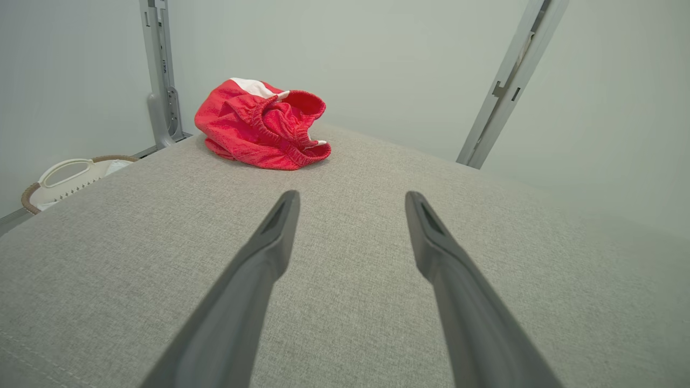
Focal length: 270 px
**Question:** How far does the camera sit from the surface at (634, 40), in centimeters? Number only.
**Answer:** 56.2

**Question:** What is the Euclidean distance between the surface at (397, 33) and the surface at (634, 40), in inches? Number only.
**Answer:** 21.6

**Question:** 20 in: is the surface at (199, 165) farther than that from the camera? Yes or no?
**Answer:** no

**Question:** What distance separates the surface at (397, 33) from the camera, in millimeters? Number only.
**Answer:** 668

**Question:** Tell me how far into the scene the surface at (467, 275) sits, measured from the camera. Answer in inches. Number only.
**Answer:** 2.7

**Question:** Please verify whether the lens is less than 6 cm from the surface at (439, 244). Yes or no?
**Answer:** no

